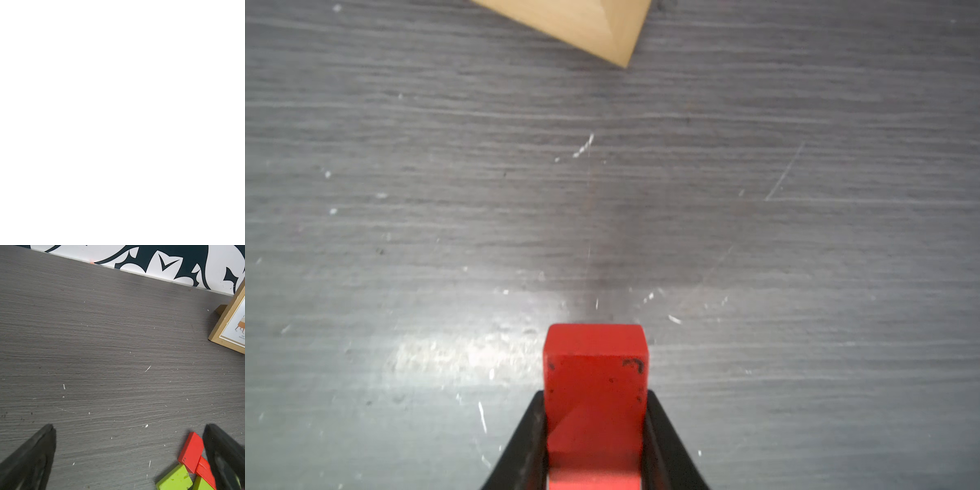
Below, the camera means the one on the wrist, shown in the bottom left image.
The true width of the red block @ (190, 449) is 0.037 meters.
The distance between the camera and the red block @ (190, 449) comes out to 0.294 meters.
